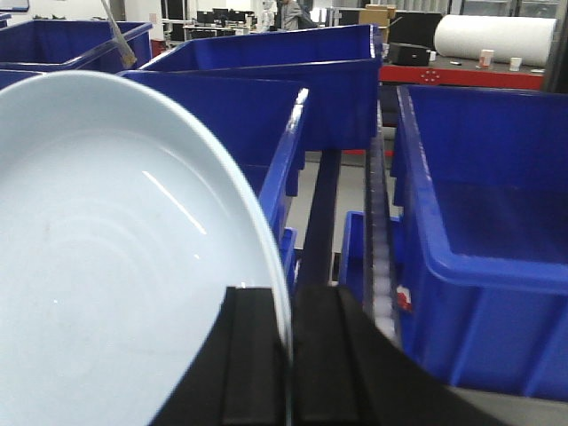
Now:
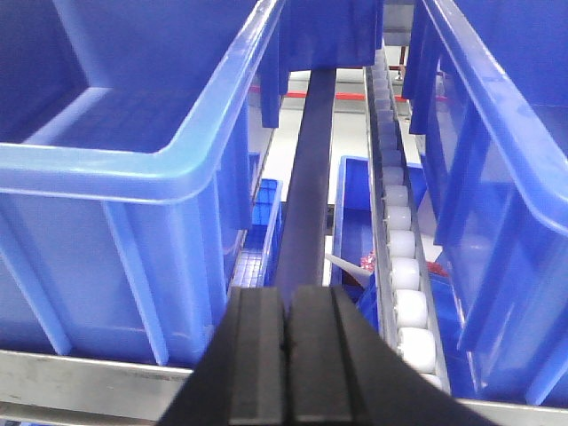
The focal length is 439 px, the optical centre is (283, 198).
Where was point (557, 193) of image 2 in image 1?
[435, 257]
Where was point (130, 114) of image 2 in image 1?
hidden
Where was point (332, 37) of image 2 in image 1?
[338, 128]
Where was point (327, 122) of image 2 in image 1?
[333, 194]
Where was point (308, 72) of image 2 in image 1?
[320, 151]
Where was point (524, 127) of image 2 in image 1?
[432, 221]
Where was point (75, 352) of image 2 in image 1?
hidden
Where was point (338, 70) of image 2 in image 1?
[343, 150]
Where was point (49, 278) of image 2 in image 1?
hidden
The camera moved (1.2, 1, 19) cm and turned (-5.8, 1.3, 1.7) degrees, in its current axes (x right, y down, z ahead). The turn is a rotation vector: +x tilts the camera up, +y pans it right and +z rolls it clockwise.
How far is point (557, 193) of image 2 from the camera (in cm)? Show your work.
In image 1: (435, 257)
Lens distortion: small
Corrected for the turn = (435, 257) rotated by (5.8, -1.3, -1.7) degrees = (424, 208)
Disparity in x = 424 - 557 = -133 px
Pixels from centre = 424 - 283 = 141 px
Depth = (focal length * move right - pixels from centre * move ahead) / disparity = (439 * 1.2 - 141 * 19) / (-133) = (526.8 - 2679) / (-133) = -2152.2 / (-133) = 16.2 cm
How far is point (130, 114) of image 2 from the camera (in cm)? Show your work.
In image 1: hidden, so can't triangulate
Depth ~ 59.8 cm
